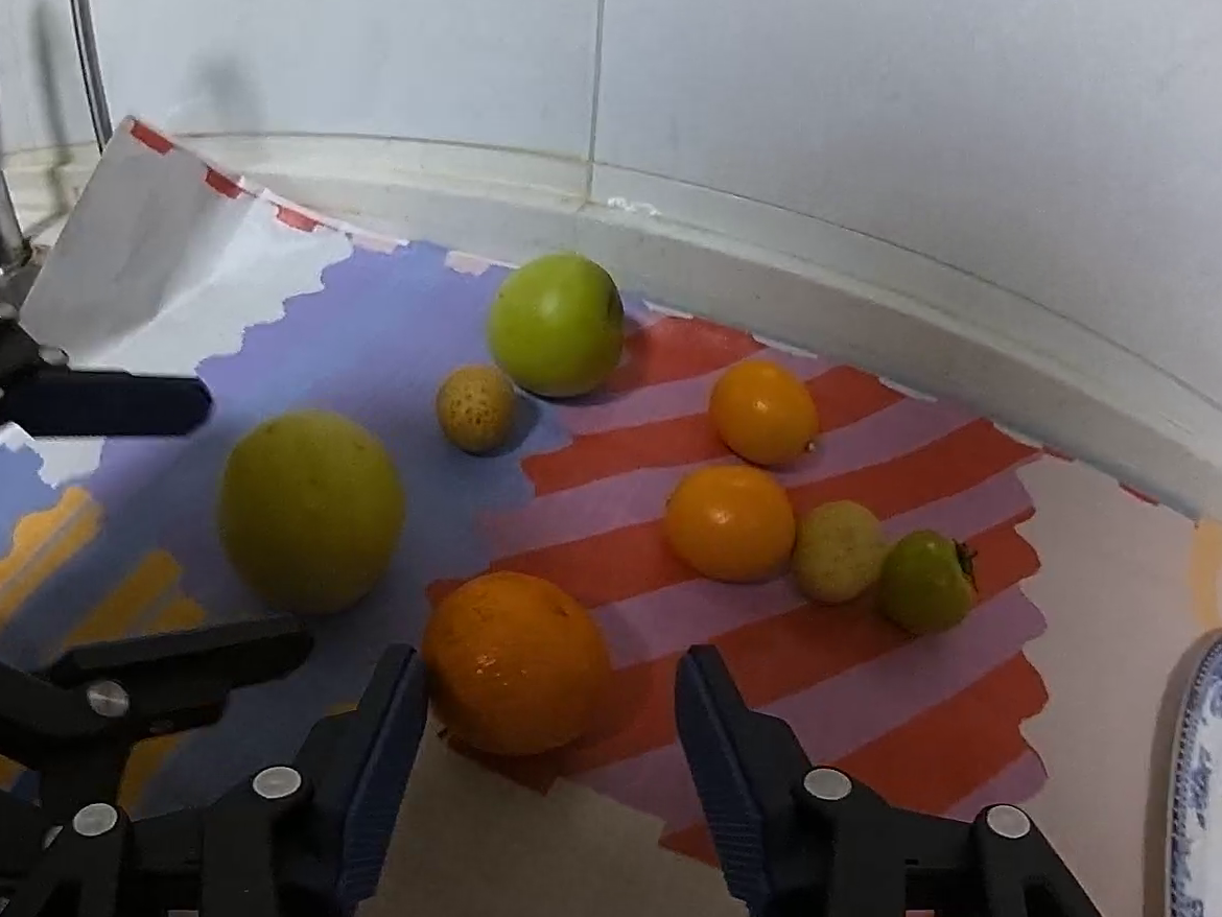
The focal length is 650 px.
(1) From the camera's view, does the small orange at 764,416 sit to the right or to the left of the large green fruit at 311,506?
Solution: right
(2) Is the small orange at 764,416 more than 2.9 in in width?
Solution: no
